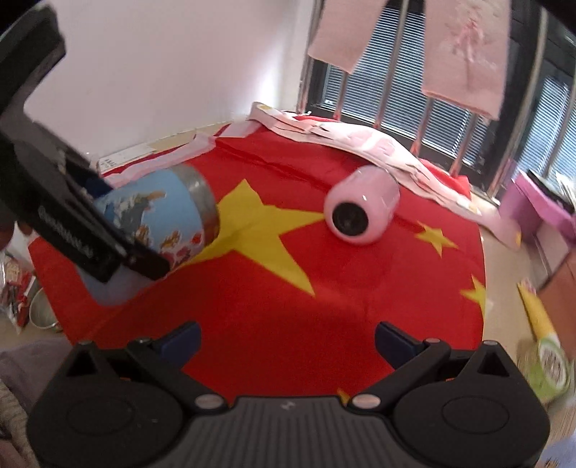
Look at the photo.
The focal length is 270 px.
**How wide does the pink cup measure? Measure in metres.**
0.079

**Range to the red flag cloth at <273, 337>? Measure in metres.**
0.220

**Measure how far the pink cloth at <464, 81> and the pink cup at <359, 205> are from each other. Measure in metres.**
0.488

